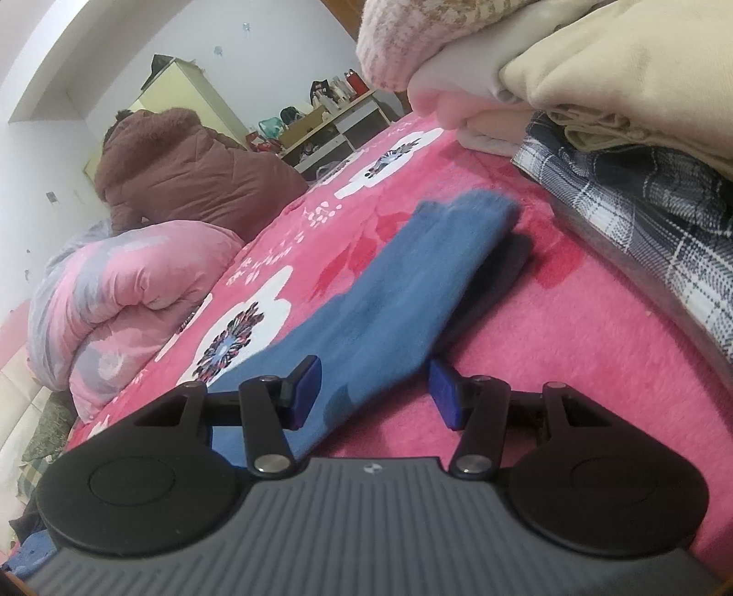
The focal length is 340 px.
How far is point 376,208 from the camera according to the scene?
42.6 centimetres

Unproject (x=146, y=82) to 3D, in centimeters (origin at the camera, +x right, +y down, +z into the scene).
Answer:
(-147.6, -130.0, 159.7)

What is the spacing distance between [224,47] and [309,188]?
1784mm

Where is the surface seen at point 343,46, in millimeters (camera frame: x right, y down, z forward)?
(-197, -1634, 1977)

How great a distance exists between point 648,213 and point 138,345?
3.010ft

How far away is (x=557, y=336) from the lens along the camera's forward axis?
0.13 m

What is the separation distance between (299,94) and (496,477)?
8.347 ft

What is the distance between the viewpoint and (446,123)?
1.253ft

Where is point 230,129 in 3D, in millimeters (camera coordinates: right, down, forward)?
(-906, -965, 1904)

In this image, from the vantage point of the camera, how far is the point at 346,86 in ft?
6.29

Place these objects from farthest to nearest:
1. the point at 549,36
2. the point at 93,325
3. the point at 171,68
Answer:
the point at 171,68 → the point at 93,325 → the point at 549,36

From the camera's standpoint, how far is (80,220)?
1601 millimetres

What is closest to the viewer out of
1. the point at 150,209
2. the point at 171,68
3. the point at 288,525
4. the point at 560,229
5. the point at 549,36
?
the point at 288,525

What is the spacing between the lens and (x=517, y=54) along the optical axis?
138mm

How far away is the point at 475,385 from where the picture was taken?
94mm

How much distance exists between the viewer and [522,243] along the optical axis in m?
0.17

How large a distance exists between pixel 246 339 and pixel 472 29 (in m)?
0.36

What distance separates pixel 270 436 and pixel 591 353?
0.11m

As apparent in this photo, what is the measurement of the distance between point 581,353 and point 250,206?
1035mm

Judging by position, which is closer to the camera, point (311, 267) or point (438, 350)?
point (438, 350)

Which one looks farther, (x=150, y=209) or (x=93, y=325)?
(x=150, y=209)

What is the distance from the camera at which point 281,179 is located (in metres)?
1.09
